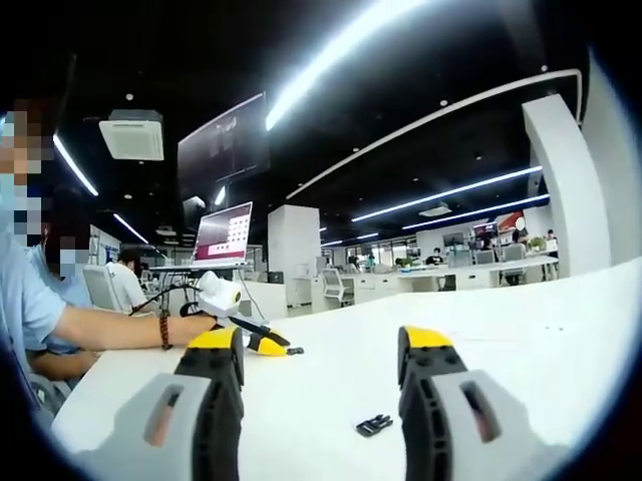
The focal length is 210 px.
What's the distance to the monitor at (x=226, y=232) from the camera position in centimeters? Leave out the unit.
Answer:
81
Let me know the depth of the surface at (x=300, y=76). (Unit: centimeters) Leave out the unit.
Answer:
175
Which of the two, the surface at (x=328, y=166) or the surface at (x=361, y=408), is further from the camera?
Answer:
surface at (x=328, y=166)
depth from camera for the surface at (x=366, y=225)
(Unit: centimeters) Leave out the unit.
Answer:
533
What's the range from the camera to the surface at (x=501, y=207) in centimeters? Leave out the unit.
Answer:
437
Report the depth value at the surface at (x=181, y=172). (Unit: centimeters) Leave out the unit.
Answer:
89
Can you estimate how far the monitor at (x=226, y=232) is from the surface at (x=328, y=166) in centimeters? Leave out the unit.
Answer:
328
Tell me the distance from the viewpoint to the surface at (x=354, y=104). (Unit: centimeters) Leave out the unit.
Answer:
225
